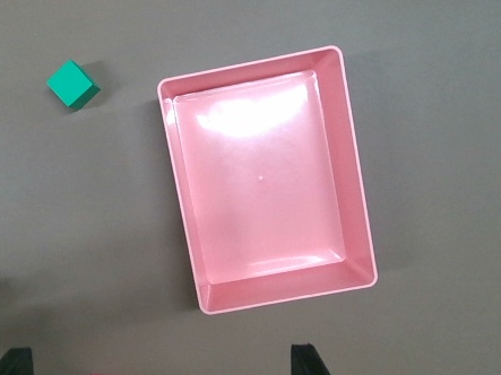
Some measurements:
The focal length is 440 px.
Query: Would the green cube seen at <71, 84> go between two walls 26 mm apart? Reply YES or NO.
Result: NO
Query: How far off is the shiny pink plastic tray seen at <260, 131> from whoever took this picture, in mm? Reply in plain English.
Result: I'd estimate 662 mm.
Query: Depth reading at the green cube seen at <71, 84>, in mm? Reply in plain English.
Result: The green cube seen at <71, 84> sits about 619 mm away.
